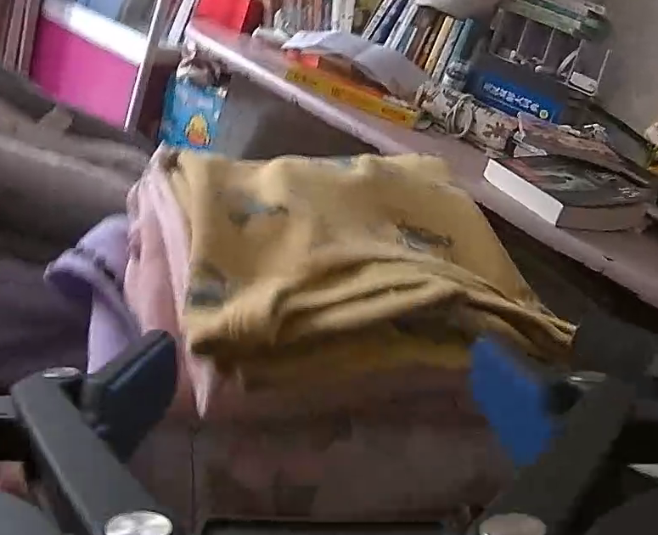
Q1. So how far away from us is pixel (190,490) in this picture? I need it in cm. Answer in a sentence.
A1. Pixel (190,490) lies at roughly 22.3 cm from the camera.

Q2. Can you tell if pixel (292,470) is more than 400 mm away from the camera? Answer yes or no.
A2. no

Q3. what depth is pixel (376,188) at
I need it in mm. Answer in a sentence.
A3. In camera coordinates, pixel (376,188) has a depth of 333 mm.

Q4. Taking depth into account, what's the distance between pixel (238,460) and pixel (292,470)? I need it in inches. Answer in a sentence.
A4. The distance of pixel (238,460) from pixel (292,470) is about 0.8 in.

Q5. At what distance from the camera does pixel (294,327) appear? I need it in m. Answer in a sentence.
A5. From the viewpoint of this photo, pixel (294,327) is 0.224 m away.

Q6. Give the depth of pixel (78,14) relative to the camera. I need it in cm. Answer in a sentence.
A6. From where the picture was taken, pixel (78,14) is about 175.1 cm away.

